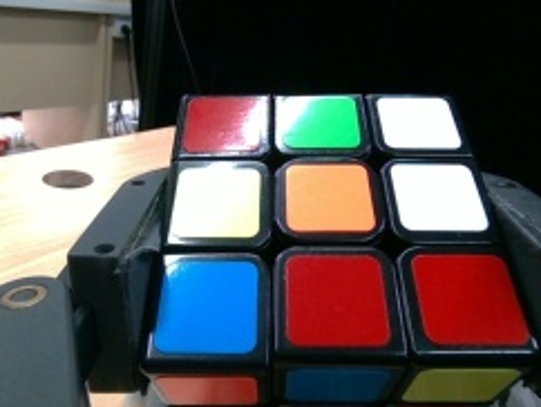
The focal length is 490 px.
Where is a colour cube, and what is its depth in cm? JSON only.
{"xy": [343, 338], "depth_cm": 7.6}
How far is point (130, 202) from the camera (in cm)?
9.0
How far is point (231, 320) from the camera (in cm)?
7.9
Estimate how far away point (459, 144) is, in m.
0.10
